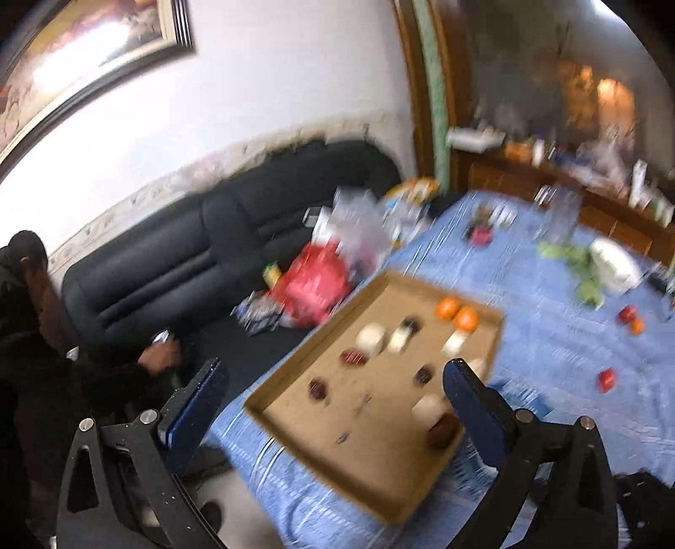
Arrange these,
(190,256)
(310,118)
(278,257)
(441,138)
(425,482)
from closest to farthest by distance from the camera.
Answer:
(425,482) → (190,256) → (278,257) → (310,118) → (441,138)

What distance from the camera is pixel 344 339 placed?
35.2cm

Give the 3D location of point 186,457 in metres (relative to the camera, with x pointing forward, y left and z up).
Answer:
(0.061, 0.050, -0.057)

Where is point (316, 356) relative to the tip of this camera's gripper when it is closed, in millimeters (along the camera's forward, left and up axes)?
(198, 26, -59)

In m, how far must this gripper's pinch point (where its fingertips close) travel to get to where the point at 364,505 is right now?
0.16

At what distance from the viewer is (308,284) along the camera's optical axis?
0.77m

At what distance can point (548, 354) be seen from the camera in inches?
10.59

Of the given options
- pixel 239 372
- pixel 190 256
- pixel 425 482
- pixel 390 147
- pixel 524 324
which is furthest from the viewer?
pixel 390 147

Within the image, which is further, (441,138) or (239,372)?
(441,138)

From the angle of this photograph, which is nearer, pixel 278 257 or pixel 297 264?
pixel 297 264

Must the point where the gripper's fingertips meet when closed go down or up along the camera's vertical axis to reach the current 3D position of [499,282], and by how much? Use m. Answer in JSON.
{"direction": "up", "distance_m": 0.038}

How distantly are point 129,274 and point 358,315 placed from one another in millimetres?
957

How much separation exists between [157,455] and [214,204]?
1.06 m

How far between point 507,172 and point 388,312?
1.02 meters

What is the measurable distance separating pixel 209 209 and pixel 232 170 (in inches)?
10.46

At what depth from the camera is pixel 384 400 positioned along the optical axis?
10.75 inches

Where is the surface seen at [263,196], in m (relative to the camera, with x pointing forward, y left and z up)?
(1.014, 0.307, 0.371)

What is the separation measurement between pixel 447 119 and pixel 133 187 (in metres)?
1.56

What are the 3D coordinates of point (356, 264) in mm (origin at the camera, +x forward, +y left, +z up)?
(876, -68, 68)

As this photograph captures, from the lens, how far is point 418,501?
16.0 cm

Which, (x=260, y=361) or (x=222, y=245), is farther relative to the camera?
(x=222, y=245)

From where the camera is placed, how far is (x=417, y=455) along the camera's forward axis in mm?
217

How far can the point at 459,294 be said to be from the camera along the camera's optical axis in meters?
0.35

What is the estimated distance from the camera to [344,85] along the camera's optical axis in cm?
116.1

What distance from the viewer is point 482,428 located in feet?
0.22

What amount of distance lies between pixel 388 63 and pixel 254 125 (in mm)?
979

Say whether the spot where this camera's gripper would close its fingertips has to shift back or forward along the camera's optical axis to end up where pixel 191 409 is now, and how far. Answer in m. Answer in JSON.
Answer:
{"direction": "back", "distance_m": 0.060}
